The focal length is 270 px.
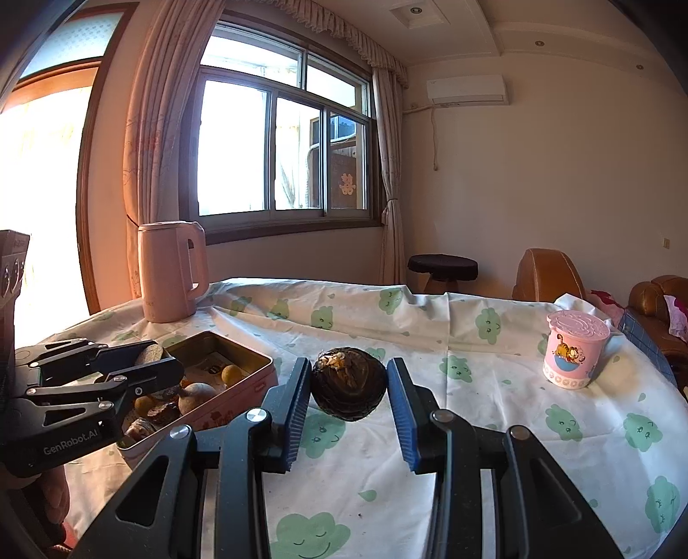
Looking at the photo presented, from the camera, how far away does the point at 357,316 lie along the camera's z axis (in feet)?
1.472

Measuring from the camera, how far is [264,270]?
1503 millimetres

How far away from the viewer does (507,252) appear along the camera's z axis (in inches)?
79.68

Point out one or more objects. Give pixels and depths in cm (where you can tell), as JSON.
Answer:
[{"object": "pink lidded cup", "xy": [573, 350]}, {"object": "cloud-print cloth", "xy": [494, 409], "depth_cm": 24.0}, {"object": "tan fruit", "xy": [149, 353], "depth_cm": 14.0}, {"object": "tin box", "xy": [258, 365]}]

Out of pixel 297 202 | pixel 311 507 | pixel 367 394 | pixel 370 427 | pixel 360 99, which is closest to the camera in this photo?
pixel 367 394

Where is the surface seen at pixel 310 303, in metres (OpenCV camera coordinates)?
(-0.067, 0.013, 0.484)

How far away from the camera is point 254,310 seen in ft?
1.638

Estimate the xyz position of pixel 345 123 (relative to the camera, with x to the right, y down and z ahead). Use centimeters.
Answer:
(-1.8, -153.0, 197.3)

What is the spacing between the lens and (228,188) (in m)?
1.319

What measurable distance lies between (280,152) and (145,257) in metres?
1.413

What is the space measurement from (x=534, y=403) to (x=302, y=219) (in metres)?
1.741

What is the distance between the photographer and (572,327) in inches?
9.71

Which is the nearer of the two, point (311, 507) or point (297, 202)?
point (311, 507)

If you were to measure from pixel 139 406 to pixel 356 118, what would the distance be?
2.457m

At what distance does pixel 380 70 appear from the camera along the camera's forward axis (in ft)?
5.861

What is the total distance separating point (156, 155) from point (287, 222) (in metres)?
0.966

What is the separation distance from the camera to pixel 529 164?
5.479 feet

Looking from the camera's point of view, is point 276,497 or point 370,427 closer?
point 276,497
